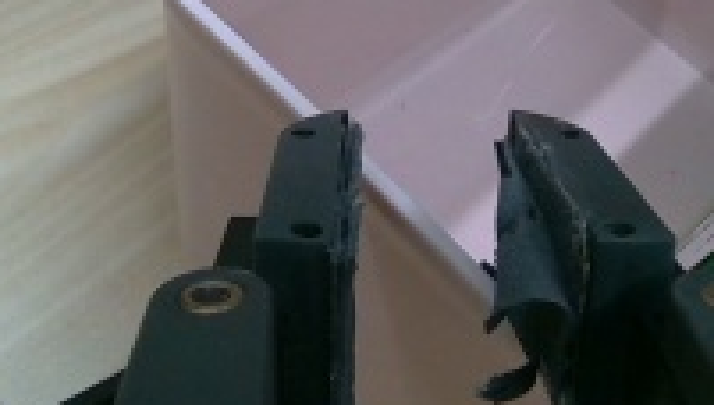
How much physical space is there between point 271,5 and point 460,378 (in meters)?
0.10

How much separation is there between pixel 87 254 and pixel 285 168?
0.16m

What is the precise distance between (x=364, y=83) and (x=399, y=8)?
1.31 inches

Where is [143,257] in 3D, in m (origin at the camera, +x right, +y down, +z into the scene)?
(-0.062, 0.016, 0.227)

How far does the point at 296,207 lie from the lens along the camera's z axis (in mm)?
79

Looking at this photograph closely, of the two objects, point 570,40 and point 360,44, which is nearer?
point 360,44

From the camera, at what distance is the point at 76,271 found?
22.2 centimetres

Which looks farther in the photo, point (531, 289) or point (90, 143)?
point (90, 143)

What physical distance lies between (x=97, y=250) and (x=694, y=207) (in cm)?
19.8

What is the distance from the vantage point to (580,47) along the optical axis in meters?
0.29

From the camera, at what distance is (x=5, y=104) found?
24.2 centimetres

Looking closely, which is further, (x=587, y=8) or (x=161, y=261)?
(x=587, y=8)

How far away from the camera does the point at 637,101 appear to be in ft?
0.94

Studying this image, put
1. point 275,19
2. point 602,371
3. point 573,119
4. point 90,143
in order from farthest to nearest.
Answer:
point 573,119, point 90,143, point 275,19, point 602,371

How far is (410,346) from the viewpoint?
11.6cm

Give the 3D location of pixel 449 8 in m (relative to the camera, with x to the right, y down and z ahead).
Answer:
(0.032, -0.066, 0.259)

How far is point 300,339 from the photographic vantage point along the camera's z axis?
7.6 cm

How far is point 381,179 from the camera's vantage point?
0.09 m

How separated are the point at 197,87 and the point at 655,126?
0.700ft

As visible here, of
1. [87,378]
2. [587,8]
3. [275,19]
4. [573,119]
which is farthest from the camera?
[587,8]

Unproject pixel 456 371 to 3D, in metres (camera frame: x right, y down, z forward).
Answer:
(0.013, 0.023, 0.106)

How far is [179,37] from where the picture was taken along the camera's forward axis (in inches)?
4.33
